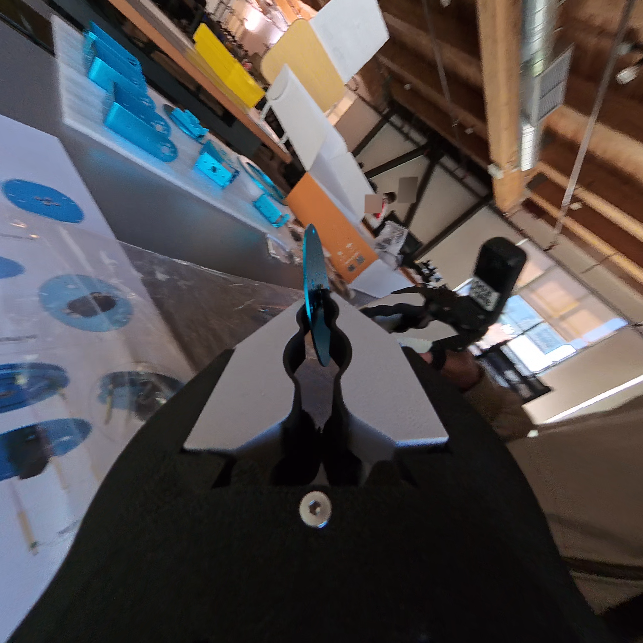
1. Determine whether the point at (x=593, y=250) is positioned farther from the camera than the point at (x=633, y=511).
yes
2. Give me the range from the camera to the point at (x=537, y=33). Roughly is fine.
The point at (x=537, y=33) sits about 2.4 meters away.
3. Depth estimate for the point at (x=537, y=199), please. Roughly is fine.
The camera is 4.9 meters from the point at (x=537, y=199).
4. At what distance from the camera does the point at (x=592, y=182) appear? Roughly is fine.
The camera is 3.7 meters from the point at (x=592, y=182).
